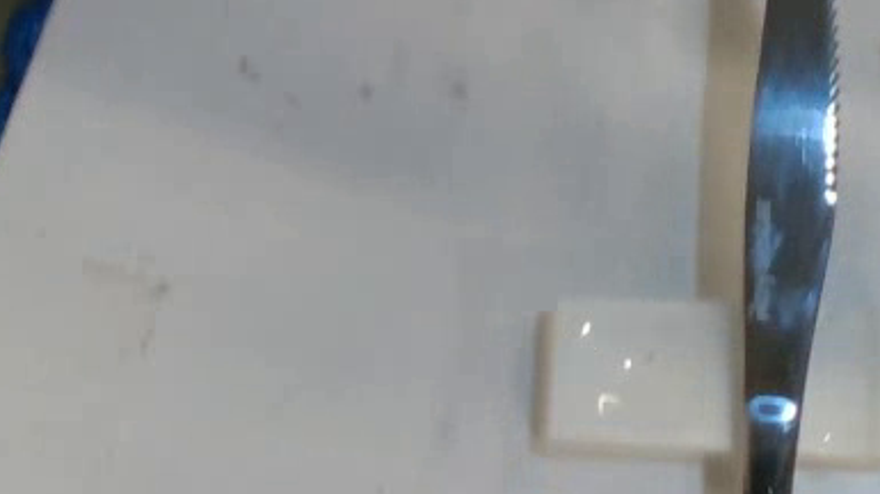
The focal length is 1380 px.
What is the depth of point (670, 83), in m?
0.305
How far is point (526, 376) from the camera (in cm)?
29.3
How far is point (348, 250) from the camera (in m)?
0.300
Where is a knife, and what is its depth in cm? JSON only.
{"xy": [794, 115], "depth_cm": 29.3}
